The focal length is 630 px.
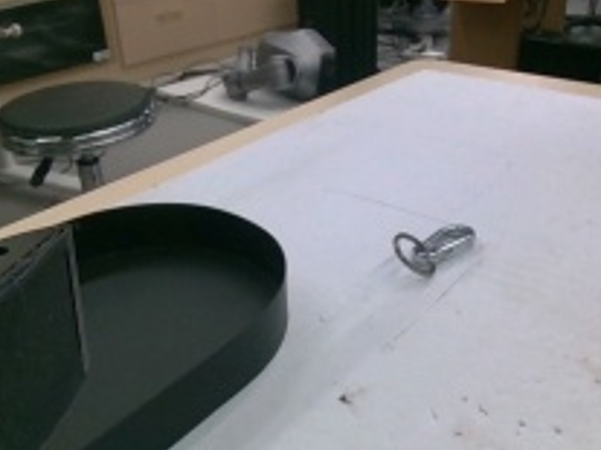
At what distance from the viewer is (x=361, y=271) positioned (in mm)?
363

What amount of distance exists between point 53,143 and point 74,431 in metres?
1.005

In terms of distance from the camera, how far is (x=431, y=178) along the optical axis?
0.468 metres

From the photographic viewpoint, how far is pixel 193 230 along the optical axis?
38.2cm

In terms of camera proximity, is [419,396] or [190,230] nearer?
[419,396]

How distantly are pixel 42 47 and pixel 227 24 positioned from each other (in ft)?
3.150

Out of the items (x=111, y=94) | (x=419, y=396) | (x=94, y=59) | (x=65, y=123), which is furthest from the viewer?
(x=94, y=59)

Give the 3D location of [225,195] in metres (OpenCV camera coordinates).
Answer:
(-0.054, -0.021, 0.457)

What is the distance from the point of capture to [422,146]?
52.2 centimetres

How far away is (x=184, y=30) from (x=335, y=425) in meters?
3.084

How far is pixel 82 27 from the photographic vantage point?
9.349ft

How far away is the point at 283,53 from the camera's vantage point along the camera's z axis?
247.7 cm

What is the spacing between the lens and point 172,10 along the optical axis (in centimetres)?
301.7

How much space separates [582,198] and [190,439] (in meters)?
0.314

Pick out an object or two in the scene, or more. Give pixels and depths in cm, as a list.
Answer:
- clip (434,248): 37.2 cm

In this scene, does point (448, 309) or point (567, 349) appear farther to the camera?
point (448, 309)

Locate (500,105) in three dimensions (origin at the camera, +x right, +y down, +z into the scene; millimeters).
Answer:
(196, -116, 608)

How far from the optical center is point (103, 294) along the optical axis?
1.153ft
